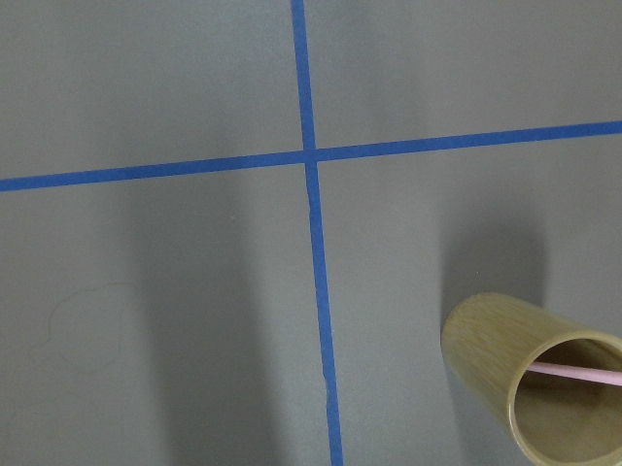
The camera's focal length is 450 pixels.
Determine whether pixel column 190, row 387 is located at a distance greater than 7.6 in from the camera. yes
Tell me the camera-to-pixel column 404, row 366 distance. 14.6 in
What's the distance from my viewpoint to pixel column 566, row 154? 14.3 in
